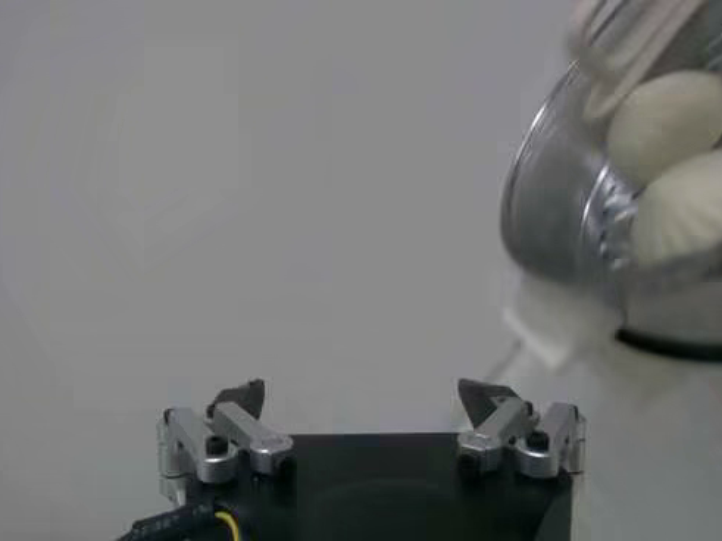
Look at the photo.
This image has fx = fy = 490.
Which of pixel (68, 299) or the covered steamer at (685, 318) is the shorter distance from the camera?

covered steamer at (685, 318)

How far off is pixel (186, 300) from whoever took this picture? Report lengths in centimeters. Leave out the unit.

60.3

How far is pixel (390, 274) from me, looking through this camera? Report lengths in centimeters. Leave out the unit.

61.1

Estimate the camera's range to pixel (275, 56). Report lengths in centimeters. Leave out the unit.

53.3

Identify whichever of pixel (444, 224) and pixel (631, 462) lies farther from the camera.

pixel (444, 224)

From the camera, how far is pixel (646, 440)? Report lengths in centimeters. Leave out the unit.

42.5

